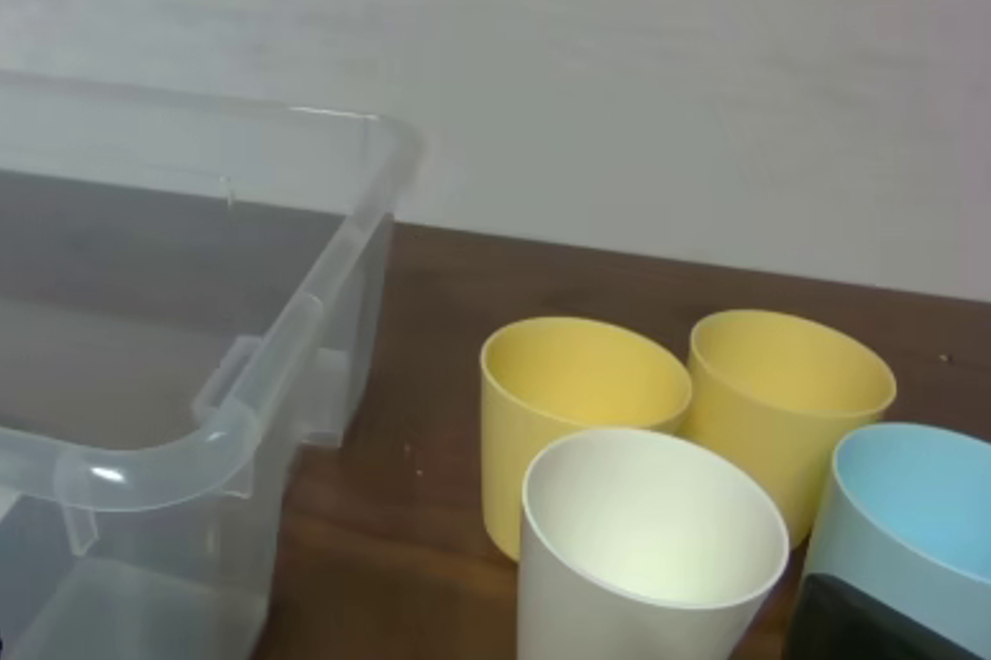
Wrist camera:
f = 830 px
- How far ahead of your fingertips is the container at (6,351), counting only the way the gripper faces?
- 31.8 centimeters forward.
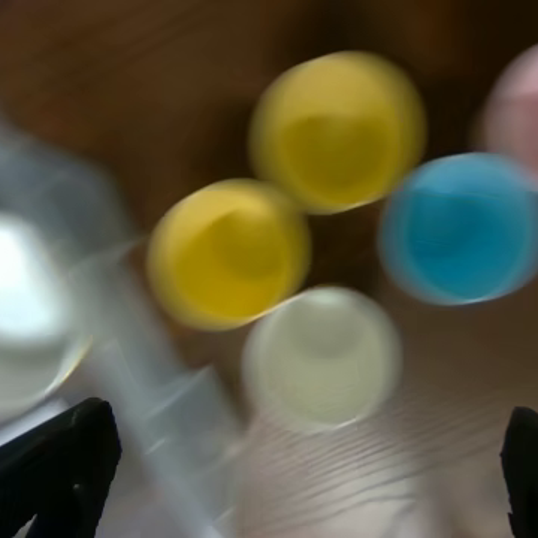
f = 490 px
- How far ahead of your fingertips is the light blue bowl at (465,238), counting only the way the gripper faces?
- 18.2 centimeters forward.
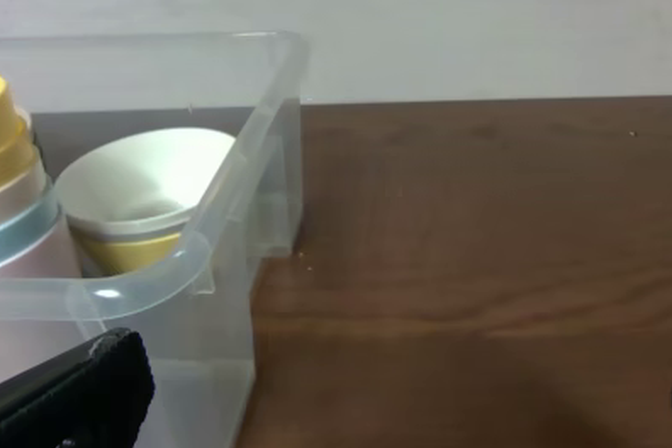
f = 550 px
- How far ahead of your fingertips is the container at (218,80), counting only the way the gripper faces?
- 31.8 centimeters forward.
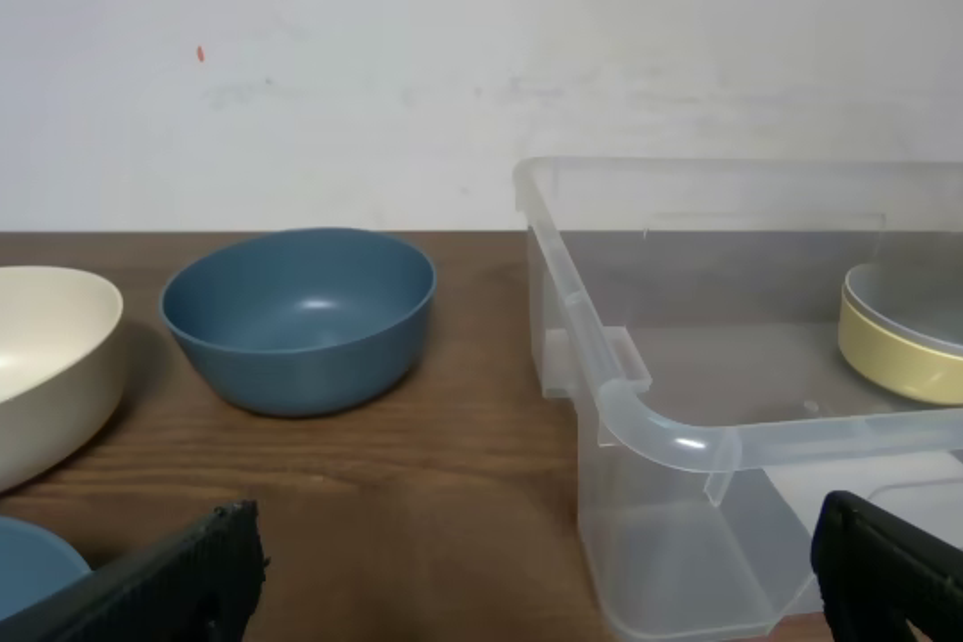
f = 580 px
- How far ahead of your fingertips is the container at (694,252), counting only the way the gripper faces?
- 32.7 centimeters forward.
